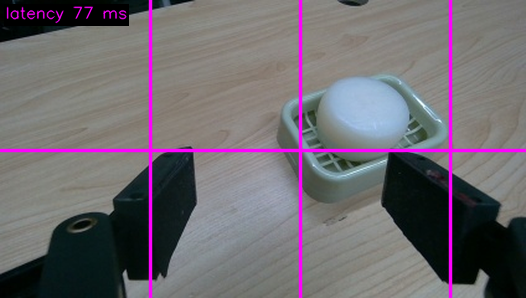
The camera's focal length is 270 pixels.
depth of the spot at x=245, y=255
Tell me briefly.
Estimated at 18.7 cm.
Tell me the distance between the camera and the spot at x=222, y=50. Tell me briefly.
Roughly 31.3 cm from the viewpoint.
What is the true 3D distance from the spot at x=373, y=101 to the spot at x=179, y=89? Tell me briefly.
Approximately 18.5 cm.
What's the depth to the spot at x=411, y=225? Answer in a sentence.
It's about 8.3 cm away.
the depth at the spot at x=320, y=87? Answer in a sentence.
Its depth is about 28.2 cm.
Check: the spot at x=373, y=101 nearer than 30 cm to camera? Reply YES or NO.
YES.
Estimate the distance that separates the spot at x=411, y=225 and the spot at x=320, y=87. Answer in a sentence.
The distance is about 21.8 cm.
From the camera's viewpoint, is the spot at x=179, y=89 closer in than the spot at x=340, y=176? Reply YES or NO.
NO.
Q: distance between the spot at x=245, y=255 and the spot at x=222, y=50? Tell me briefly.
About 23.0 cm, straight-line.
